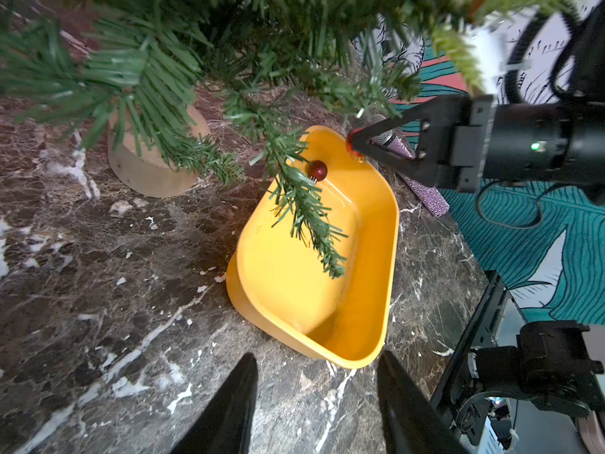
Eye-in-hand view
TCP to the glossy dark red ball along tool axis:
11.0 inches.
